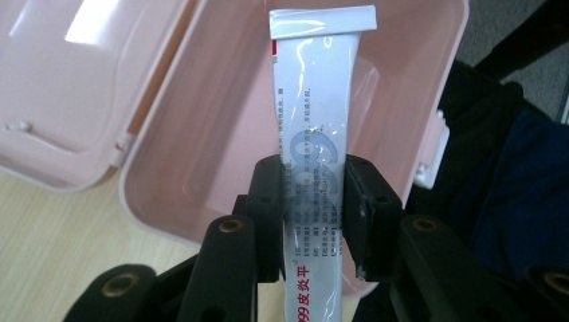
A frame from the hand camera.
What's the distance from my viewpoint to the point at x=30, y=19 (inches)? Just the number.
8
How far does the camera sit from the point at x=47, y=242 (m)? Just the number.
0.26
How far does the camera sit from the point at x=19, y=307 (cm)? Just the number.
26
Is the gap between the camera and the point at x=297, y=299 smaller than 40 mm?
No
